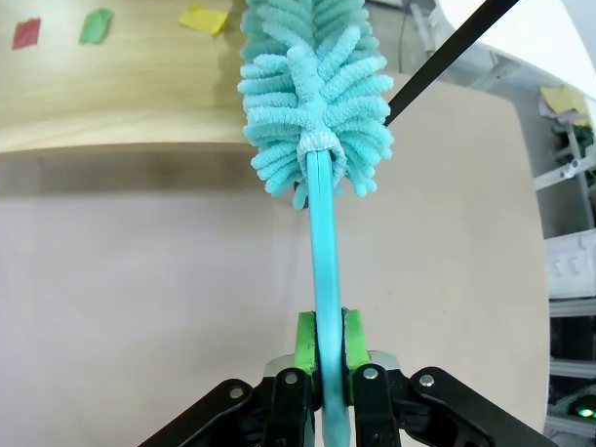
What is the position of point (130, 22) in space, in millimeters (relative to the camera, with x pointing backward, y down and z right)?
(-220, -154, -129)

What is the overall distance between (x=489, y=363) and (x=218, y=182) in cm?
42.7

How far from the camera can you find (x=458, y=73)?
5.404ft

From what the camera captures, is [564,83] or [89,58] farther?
[564,83]

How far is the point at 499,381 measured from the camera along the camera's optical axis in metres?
0.415

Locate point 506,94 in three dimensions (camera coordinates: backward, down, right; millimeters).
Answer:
(-1851, -818, 1302)

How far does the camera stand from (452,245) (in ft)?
1.423

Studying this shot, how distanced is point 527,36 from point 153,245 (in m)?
0.847

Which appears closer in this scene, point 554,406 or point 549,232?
point 554,406

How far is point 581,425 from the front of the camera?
100.1cm

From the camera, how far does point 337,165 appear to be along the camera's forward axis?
138mm

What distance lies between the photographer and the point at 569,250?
1.248 metres

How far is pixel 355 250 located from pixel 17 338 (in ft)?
1.322

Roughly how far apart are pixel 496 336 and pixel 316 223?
1.423 ft

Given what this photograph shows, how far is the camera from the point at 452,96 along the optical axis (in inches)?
19.32

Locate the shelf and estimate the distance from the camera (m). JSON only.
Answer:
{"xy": [138, 99], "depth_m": 0.209}

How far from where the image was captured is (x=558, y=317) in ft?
4.295

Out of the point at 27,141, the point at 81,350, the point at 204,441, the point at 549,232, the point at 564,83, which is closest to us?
the point at 204,441

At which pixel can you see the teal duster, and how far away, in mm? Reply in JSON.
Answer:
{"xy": [317, 88], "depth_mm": 127}
